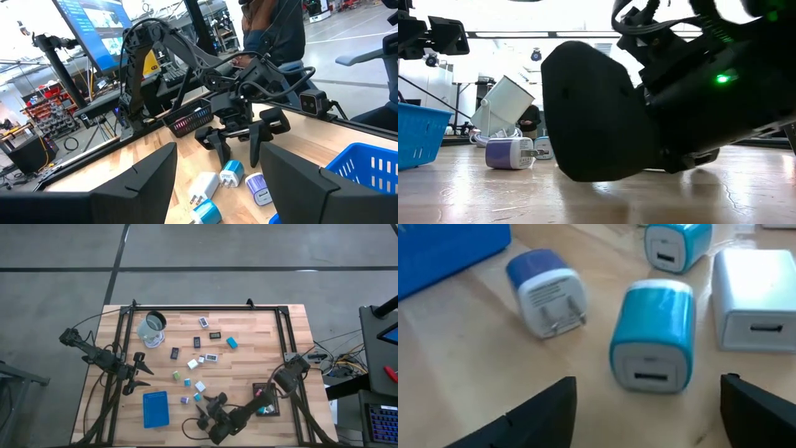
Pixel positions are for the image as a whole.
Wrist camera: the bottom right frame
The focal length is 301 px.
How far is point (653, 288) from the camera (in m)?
0.11
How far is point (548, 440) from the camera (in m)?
0.08
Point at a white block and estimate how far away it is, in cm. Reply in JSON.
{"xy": [762, 297], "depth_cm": 11.7}
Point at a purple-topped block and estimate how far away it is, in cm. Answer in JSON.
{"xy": [546, 287], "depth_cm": 12.8}
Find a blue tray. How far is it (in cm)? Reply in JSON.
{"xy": [417, 233], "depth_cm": 16.6}
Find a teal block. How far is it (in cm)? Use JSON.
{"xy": [651, 335], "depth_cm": 9.8}
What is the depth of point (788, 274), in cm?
12.7
